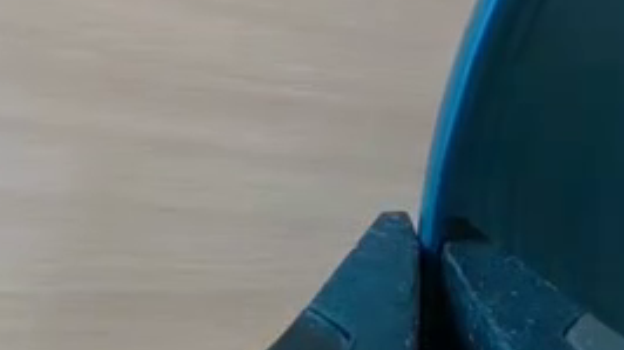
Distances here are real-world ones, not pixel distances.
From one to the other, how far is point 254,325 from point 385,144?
58 millimetres

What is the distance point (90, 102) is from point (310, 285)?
0.071 meters

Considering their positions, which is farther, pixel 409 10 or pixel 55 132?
pixel 409 10

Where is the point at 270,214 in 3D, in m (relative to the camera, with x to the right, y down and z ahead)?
(-0.010, 0.010, 0.196)

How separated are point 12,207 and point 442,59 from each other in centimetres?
11.7

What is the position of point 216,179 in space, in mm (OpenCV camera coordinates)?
(-23, 1, 192)

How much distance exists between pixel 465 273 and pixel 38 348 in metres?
0.127

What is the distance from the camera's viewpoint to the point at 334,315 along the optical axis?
0.246ft

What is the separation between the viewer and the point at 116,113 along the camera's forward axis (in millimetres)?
186

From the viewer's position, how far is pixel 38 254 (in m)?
0.181

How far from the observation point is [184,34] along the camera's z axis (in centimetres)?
19.1

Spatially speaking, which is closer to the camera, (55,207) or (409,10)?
(55,207)

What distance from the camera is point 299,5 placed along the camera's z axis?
0.200m

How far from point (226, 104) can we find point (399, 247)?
10.9 cm

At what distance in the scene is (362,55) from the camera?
20.4cm

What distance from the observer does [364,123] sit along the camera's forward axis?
20.4 centimetres

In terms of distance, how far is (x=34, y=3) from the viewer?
0.182m

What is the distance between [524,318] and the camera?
0.074 m

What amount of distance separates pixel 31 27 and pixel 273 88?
0.196 feet

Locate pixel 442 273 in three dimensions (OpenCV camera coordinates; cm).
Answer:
(1.5, 1.1, 9.0)
